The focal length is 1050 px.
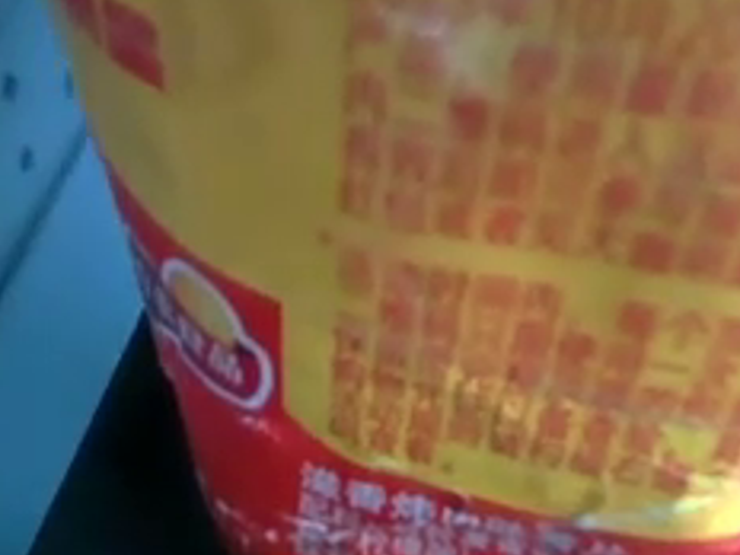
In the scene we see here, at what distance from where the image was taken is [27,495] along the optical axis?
211 mm

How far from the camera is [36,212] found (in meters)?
0.242

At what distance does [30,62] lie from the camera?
21.4 cm

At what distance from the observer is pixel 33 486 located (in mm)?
213
